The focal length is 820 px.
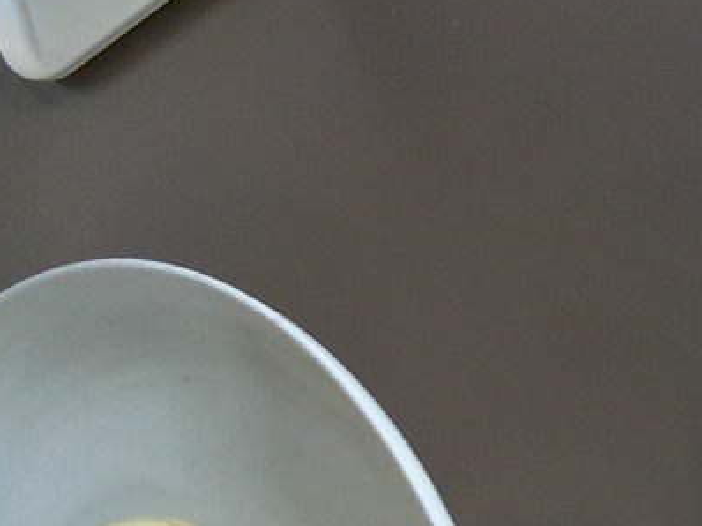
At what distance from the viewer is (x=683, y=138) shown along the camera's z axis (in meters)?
0.28

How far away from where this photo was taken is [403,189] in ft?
1.09

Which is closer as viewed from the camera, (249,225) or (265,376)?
(265,376)

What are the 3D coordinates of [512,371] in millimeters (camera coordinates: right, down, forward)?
(61, 41, 304)

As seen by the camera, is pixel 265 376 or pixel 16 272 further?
pixel 16 272

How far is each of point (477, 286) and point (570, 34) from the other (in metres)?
0.10

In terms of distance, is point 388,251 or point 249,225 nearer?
point 388,251

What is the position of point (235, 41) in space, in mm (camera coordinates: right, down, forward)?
(-51, -98, 378)

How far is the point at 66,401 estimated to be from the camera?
0.23 metres

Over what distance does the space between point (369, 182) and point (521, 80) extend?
7.4 centimetres

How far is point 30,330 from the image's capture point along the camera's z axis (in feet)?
0.72

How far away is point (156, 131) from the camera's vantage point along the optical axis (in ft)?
1.31

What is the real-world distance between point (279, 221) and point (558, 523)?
0.17 m

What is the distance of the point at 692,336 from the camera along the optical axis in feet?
0.89

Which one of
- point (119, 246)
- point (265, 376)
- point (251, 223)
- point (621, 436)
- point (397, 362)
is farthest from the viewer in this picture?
point (119, 246)

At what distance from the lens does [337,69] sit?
350 millimetres

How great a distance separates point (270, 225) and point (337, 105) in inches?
2.34

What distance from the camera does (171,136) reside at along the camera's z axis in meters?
0.39

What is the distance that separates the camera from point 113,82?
414 mm

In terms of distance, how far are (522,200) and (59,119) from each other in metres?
0.25

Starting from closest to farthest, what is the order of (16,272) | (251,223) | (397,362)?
(397,362) → (251,223) → (16,272)

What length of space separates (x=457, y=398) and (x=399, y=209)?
3.14 inches

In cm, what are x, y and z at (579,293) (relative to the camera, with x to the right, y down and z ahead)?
(8.4, 1.1, 29.3)
